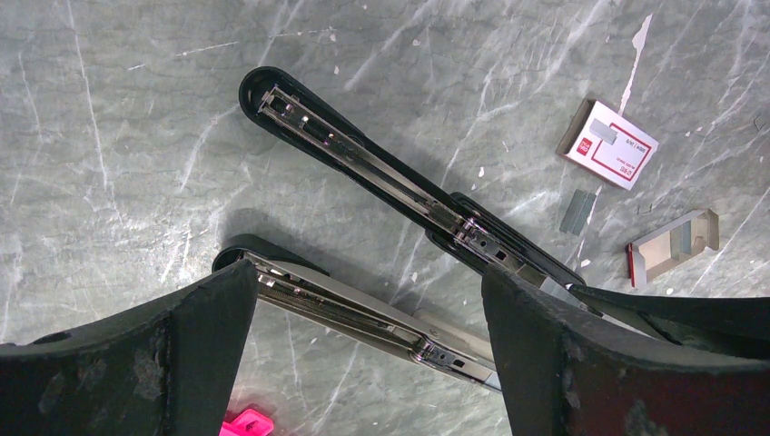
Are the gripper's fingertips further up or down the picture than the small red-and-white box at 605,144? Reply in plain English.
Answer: In the picture, the gripper's fingertips appear further down.
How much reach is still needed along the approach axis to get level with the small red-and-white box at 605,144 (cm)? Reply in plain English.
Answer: To be level with the small red-and-white box at 605,144, the gripper must still advance 12.4 cm.
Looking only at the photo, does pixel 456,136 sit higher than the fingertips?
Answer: Yes.
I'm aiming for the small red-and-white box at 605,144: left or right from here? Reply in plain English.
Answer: With the gripper as reference, the small red-and-white box at 605,144 sits to the right.
